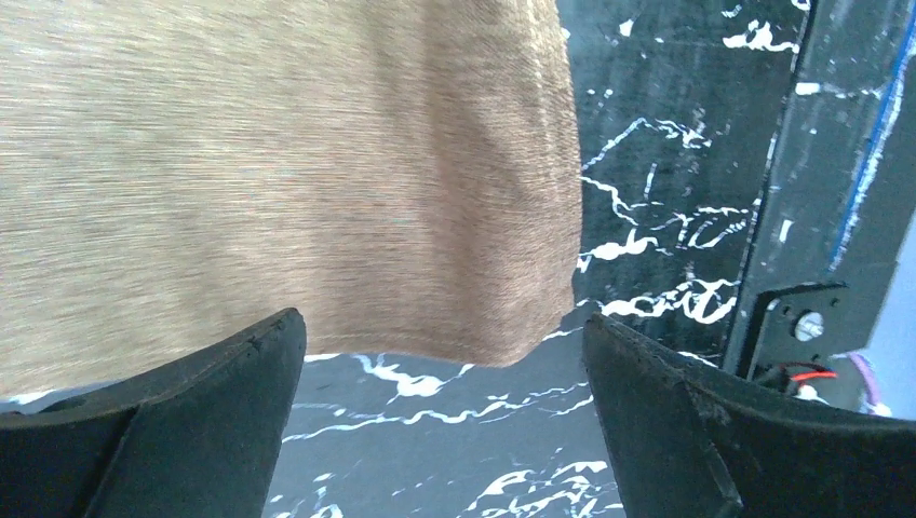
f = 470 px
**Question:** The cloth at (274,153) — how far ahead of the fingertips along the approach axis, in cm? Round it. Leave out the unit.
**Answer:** 5

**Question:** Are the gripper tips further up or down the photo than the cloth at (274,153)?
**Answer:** down

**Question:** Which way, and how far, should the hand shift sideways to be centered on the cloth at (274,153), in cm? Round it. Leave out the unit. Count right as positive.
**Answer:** -6

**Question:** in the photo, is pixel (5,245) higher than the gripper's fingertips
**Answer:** yes

